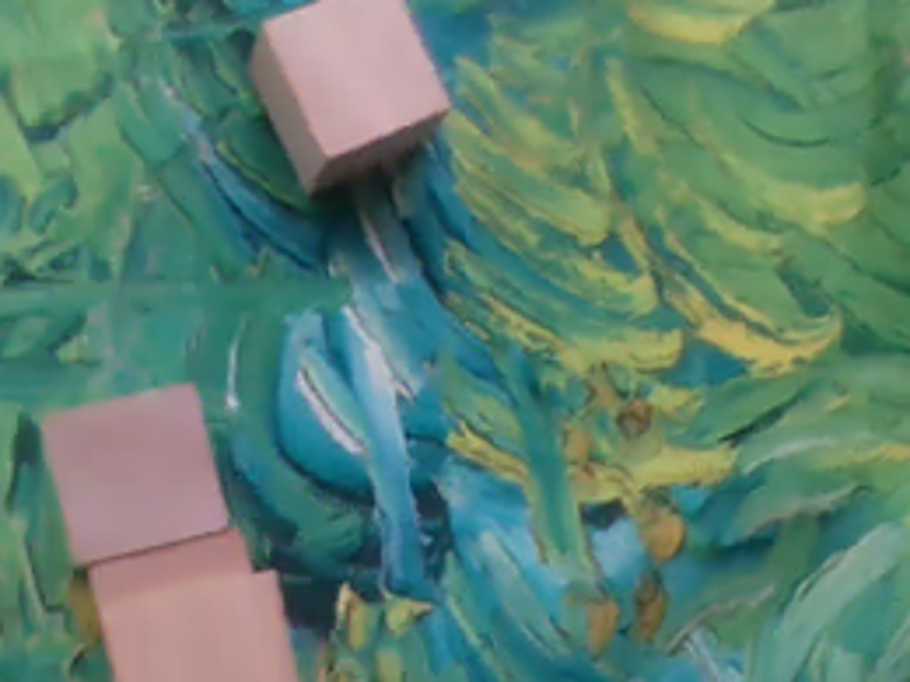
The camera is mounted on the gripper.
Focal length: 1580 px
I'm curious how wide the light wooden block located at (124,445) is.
approximately 3.0 cm
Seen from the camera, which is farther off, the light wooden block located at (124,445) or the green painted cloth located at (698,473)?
the green painted cloth
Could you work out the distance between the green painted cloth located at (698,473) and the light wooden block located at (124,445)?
approximately 12.9 cm
